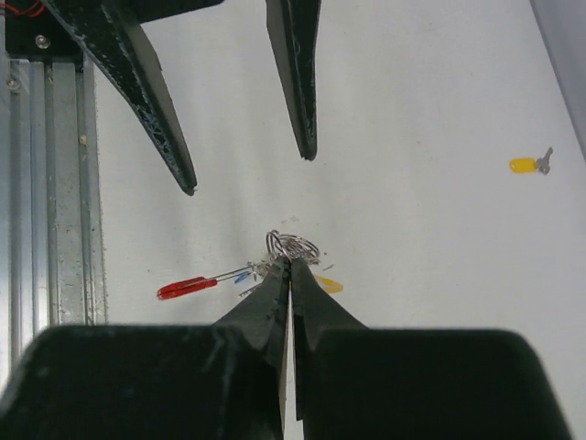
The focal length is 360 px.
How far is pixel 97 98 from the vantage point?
0.384m

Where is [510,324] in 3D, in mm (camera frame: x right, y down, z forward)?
(278, 131, 454)

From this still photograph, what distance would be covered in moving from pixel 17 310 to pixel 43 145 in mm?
164

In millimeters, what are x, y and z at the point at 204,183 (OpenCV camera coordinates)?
(-99, -43, 394)

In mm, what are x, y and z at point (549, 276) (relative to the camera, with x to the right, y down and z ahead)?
(355, 75, 490)

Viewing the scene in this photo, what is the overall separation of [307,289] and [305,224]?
0.309 meters

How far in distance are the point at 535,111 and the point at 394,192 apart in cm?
31.1

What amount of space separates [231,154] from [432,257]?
278 mm

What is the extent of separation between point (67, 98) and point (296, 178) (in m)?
0.263

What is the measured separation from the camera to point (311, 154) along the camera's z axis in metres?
0.146

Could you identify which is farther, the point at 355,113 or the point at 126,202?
the point at 355,113

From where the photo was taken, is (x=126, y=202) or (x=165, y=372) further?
(x=126, y=202)

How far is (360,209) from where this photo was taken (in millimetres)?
438

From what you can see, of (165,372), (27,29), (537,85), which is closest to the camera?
(165,372)

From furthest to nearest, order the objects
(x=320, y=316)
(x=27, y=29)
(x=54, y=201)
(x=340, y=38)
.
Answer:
(x=340, y=38) → (x=27, y=29) → (x=54, y=201) → (x=320, y=316)

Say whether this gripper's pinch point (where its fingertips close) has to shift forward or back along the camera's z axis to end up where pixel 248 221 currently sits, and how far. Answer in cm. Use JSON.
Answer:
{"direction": "forward", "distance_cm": 24.8}

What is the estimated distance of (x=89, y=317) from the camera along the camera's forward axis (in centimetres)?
33.5

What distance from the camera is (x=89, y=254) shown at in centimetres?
34.8

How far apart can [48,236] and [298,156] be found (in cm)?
27.7

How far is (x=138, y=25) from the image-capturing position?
12.6 cm

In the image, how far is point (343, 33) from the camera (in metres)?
0.498

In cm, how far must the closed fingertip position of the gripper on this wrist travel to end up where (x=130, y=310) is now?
26.0

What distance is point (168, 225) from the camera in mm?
373

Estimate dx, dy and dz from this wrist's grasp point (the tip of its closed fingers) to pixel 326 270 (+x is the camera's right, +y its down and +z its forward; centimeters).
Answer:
(3.8, 3.7, 25.8)

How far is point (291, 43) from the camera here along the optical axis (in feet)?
0.390

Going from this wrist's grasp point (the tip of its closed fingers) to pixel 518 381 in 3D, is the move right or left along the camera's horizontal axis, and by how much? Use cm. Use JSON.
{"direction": "right", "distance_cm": 2.1}

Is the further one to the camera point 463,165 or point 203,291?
point 463,165
